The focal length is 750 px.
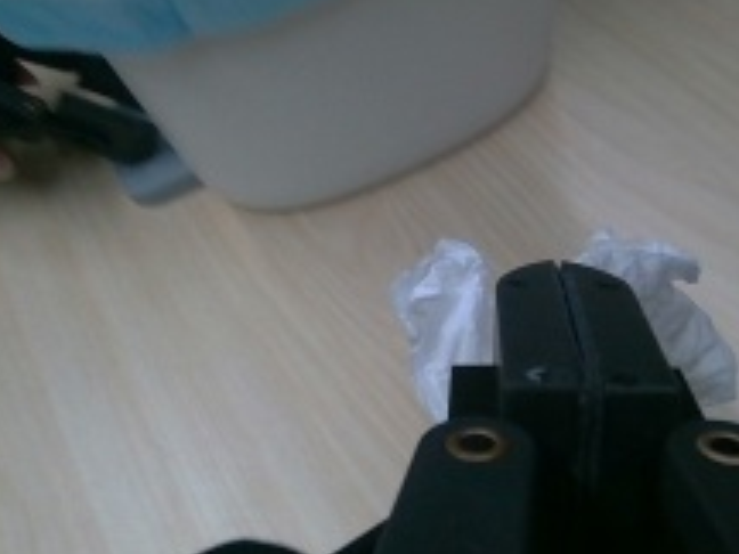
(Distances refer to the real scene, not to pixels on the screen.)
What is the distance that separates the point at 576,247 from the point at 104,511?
19.8cm

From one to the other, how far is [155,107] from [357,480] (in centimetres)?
15.6

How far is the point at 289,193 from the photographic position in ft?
1.045

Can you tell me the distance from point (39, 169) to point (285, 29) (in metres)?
0.190

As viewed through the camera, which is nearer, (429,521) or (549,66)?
(429,521)

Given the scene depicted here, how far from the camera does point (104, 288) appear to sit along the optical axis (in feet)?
1.097

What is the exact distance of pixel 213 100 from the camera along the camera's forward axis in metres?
0.275

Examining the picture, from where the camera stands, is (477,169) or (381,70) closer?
(381,70)

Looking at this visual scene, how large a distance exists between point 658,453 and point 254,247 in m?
0.268

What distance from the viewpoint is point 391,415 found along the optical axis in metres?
0.270

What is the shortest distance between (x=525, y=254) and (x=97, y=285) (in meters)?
0.182

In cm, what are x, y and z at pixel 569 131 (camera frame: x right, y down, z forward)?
(9.0, -6.5, 32.3)

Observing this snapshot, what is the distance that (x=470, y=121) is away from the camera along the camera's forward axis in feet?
1.045

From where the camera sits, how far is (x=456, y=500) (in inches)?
2.48

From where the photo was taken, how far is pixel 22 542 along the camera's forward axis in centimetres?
27.8

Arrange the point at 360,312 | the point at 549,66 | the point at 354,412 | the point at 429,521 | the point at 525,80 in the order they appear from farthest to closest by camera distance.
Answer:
the point at 549,66, the point at 525,80, the point at 360,312, the point at 354,412, the point at 429,521

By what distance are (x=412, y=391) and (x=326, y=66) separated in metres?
0.121

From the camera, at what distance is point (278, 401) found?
0.932 ft

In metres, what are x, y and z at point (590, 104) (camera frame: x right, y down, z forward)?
(0.101, -0.079, 0.329)

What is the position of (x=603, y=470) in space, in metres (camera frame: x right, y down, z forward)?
(0.024, 0.020, 0.075)

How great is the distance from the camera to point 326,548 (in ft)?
0.819

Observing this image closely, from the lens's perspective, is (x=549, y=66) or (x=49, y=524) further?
(x=549, y=66)

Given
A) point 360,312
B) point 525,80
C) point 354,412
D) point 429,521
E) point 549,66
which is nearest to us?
point 429,521
